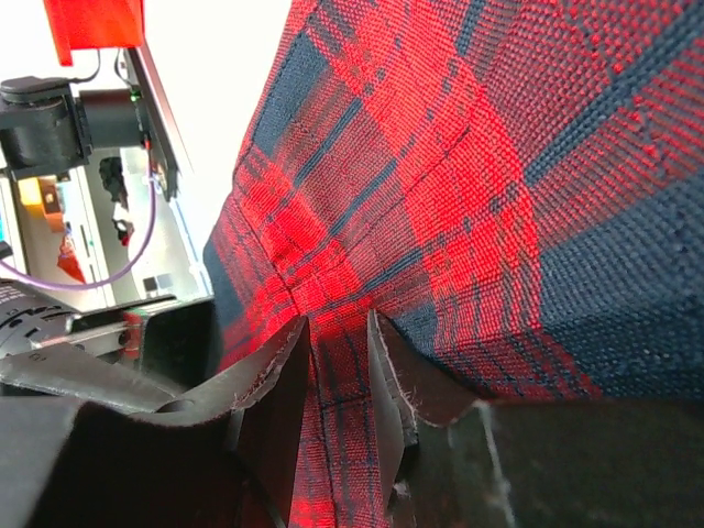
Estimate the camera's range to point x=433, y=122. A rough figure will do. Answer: 10 cm
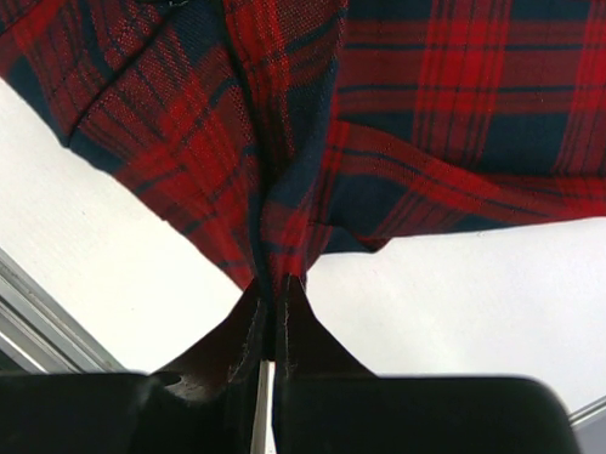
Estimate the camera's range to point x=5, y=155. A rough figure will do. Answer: 25 cm
